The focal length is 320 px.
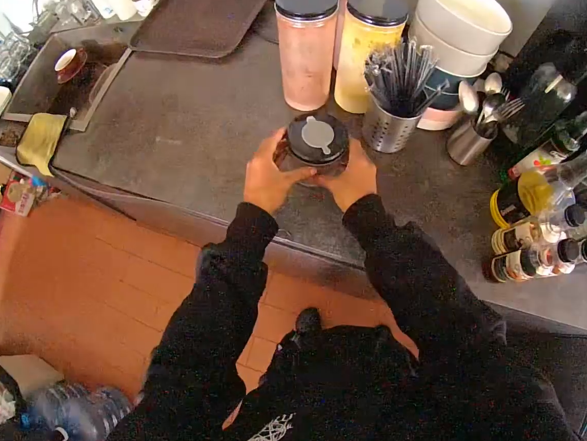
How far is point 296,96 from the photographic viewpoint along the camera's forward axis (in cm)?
55.1

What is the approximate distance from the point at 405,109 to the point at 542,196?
0.29 metres

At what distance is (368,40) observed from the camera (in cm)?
39.4

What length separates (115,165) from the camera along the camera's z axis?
1.959 feet

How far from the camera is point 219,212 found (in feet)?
1.86

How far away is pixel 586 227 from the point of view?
0.42 m

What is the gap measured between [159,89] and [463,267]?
73.5 cm

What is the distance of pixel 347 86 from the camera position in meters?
0.51

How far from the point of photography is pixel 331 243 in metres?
0.53

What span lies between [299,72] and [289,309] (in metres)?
1.03

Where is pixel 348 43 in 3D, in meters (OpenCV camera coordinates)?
(0.078, -0.276, 0.428)

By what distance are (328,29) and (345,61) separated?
0.245 ft

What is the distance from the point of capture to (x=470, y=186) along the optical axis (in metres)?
0.54

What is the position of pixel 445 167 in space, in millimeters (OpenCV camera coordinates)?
(289, -107, 550)

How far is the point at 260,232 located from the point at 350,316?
2.941 feet

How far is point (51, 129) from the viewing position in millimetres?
649

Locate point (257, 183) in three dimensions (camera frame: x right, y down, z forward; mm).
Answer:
(-49, -50, 422)
